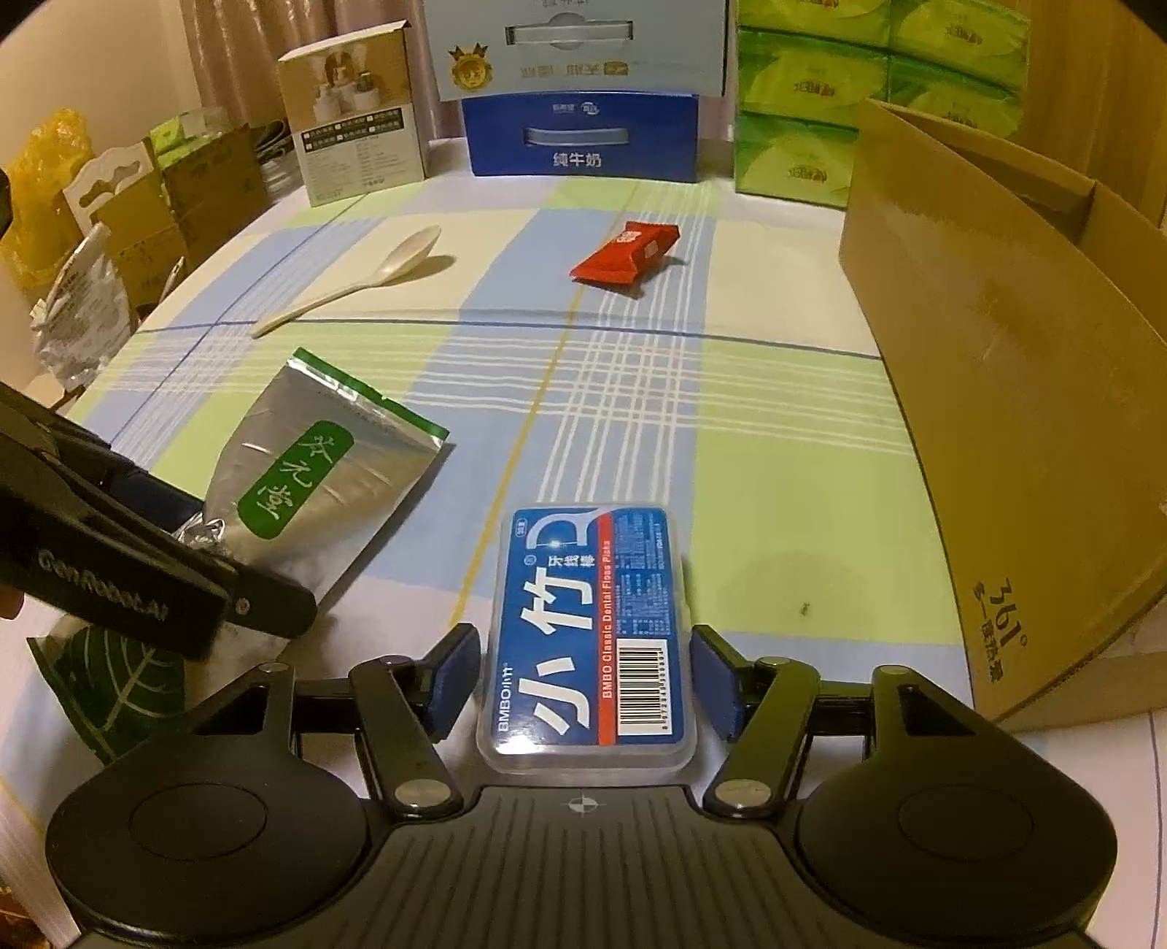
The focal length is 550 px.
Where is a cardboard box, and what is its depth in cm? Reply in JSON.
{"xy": [492, 47], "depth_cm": 36.1}
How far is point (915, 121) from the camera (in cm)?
23.5
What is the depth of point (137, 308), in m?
0.856
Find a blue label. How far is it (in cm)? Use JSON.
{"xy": [589, 657], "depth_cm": 12.4}
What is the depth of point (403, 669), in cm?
9.9
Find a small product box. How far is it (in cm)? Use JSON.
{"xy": [529, 133], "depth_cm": 43.2}
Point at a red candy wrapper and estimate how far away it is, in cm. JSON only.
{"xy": [621, 261], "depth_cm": 30.1}
